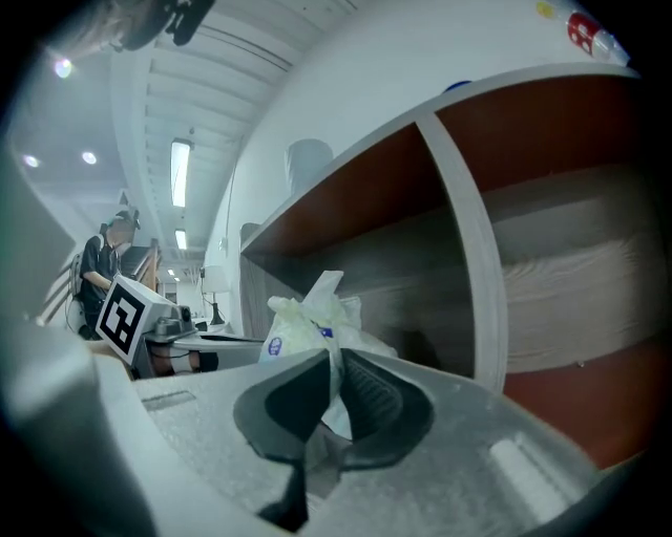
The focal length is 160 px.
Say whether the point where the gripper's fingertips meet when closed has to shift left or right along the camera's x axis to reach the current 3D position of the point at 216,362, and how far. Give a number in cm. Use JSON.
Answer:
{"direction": "left", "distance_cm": 10.6}

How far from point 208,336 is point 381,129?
0.851ft

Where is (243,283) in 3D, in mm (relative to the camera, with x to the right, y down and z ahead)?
(-165, 26, 253)

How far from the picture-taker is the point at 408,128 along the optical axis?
68mm

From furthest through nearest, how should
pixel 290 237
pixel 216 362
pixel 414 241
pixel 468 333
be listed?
pixel 290 237 > pixel 414 241 > pixel 468 333 > pixel 216 362

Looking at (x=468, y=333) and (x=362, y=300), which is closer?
(x=468, y=333)

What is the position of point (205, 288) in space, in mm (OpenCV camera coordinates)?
(-770, 117, 765)

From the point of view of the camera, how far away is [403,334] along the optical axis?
0.19m

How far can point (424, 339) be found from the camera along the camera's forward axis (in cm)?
17.1

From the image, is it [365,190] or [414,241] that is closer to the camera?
[365,190]

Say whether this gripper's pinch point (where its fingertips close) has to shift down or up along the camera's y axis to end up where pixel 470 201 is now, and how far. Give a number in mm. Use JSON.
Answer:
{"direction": "up", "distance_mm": 81}

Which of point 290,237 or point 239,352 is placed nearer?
point 239,352

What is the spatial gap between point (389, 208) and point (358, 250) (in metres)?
0.09

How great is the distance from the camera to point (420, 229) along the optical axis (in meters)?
0.18

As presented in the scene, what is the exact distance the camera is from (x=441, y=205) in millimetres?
159

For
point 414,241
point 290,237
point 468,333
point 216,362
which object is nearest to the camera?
point 216,362

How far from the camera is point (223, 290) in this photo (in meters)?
0.87

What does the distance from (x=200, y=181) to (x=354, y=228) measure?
2.77 metres

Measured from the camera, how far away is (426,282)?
17.5cm

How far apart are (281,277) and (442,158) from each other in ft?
1.02

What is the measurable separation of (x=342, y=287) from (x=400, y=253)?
0.11 metres

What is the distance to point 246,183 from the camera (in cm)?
81.4

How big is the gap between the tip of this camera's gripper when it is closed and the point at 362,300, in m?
0.14

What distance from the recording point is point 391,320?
0.20 m

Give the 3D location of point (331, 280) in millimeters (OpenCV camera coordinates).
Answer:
(-5, 10, 135)

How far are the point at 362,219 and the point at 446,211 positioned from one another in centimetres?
10.2

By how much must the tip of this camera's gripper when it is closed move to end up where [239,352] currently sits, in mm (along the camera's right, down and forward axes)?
(-89, 30, 25)
